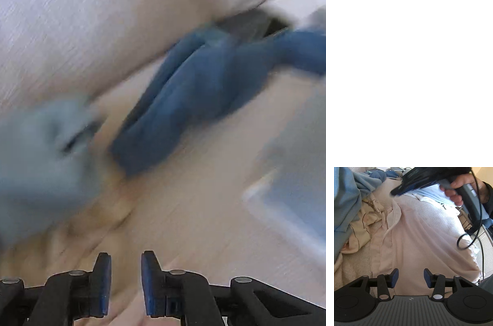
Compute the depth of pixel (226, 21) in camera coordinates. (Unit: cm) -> ~42.3 cm.
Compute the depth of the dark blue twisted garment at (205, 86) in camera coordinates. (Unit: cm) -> ~28.1 cm.
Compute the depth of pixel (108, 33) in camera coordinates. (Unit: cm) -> ~30.3 cm.
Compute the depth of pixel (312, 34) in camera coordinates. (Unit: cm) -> ~38.2 cm.
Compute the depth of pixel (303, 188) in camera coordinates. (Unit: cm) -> ~18.2 cm.
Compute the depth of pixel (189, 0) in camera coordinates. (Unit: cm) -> ~38.5 cm.
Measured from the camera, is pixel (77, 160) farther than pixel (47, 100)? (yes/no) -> No.
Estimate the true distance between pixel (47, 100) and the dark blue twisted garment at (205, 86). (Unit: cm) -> ~15.5 cm.
